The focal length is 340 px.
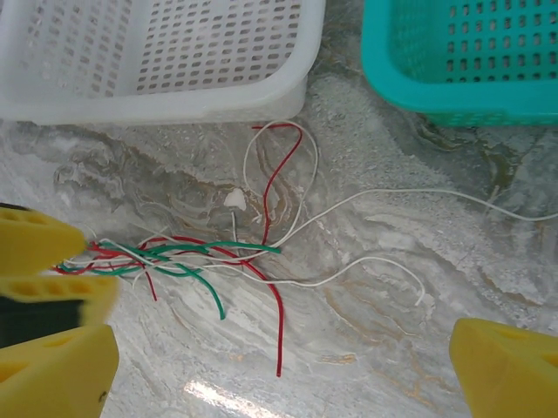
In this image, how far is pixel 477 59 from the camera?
246 millimetres

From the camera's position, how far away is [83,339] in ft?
0.266

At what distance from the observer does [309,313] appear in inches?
9.98

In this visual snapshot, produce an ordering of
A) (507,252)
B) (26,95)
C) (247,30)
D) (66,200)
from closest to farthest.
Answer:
(507,252) → (26,95) → (247,30) → (66,200)

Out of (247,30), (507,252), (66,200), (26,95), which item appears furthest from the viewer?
(66,200)

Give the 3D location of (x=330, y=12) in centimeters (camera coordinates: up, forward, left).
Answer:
(17.3, 29.6, -4.4)

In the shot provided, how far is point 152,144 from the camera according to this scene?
33.3cm

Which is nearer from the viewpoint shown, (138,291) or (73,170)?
(138,291)

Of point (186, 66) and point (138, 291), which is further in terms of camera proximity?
point (186, 66)

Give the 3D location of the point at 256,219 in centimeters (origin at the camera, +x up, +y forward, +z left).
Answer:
(-0.8, 28.2, 1.9)

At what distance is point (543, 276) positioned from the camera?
0.211 m

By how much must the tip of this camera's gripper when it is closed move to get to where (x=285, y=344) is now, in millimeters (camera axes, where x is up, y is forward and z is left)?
(-66, 161, -3)

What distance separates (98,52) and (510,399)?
387mm

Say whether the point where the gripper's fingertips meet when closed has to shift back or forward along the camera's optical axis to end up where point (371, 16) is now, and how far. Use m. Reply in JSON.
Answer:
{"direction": "forward", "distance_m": 0.073}

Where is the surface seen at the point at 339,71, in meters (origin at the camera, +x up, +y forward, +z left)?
(0.114, 0.282, -0.049)

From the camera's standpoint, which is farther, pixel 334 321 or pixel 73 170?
pixel 73 170

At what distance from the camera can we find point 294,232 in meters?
0.269

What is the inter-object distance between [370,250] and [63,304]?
190mm

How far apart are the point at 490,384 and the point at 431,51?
24.4 centimetres

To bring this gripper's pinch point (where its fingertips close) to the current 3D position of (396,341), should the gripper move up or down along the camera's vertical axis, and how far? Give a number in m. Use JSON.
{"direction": "down", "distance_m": 0.055}

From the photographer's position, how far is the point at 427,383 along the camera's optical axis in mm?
220

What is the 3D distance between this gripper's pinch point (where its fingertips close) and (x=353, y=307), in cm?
16.3

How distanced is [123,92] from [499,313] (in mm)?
374

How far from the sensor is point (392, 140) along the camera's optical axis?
0.257m

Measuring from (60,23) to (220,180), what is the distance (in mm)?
198

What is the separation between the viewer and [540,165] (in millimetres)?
222

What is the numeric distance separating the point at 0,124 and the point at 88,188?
182mm
